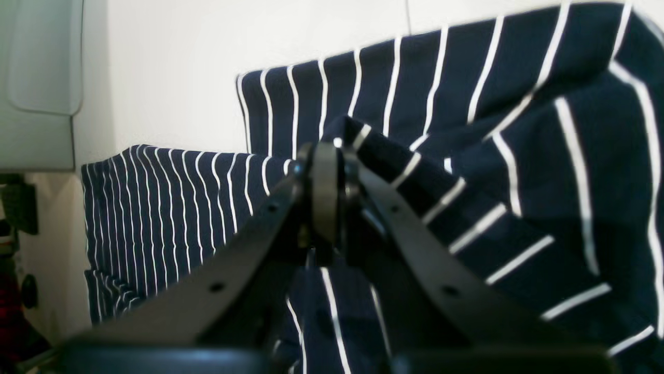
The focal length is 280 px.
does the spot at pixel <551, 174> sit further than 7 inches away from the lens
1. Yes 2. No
2
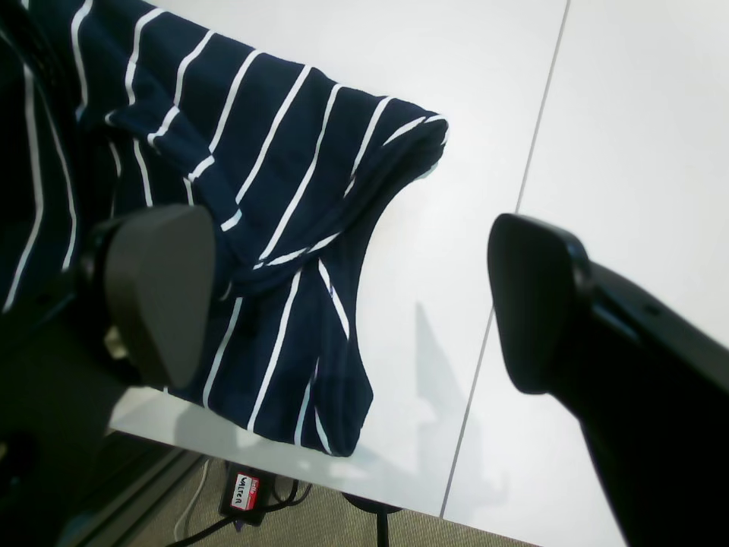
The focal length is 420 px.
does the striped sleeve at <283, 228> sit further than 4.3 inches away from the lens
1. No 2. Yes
2
